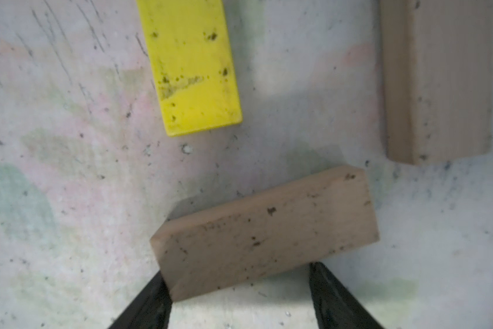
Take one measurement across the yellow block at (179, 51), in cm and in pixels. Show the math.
Real size ≈ 2.9 cm
Edges: (149, 57), (229, 43)
Size in pixels = √((229 - 149)² + (57 - 43)²) = 81 px
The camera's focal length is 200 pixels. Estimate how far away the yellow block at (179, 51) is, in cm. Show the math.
Distance from the camera = focal length × real size / size in pixels = 200 × 2.9 / 81 = 7.2 cm
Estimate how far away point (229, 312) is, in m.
0.100
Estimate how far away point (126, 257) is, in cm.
9.7
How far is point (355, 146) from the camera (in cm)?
8.7
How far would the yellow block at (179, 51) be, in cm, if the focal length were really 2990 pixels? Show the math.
Distance from the camera = focal length × real size / size in pixels = 2990 × 2.9 / 81 = 107.0 cm
